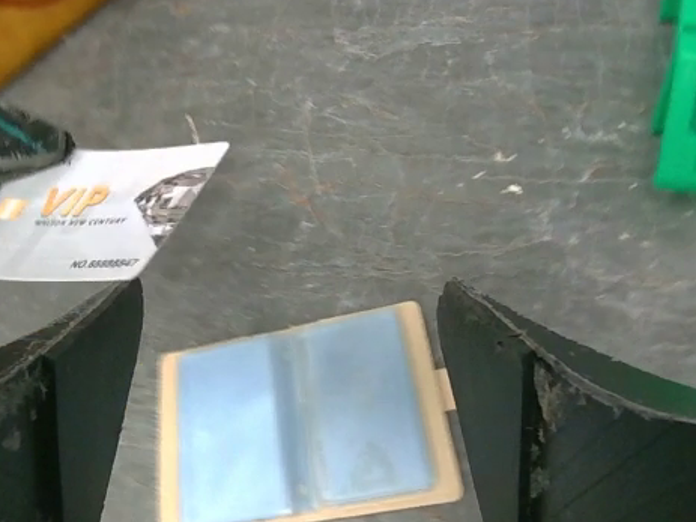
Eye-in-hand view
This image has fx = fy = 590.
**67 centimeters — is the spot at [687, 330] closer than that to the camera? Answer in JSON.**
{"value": true}

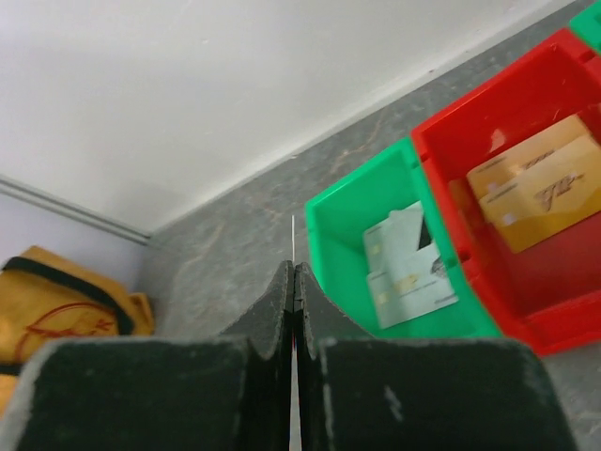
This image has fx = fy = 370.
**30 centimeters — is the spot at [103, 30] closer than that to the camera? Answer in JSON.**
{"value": false}

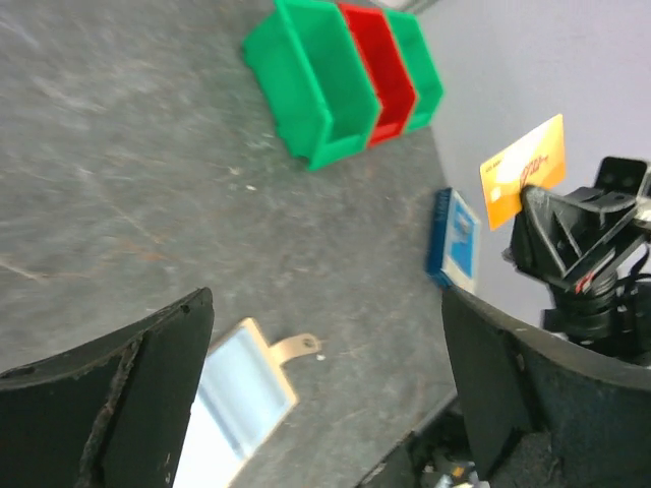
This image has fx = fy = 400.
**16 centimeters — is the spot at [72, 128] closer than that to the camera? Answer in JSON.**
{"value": false}

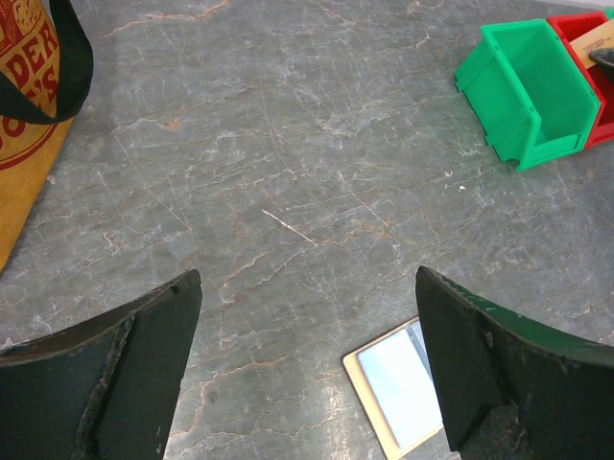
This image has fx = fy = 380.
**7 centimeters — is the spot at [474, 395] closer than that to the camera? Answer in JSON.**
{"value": false}

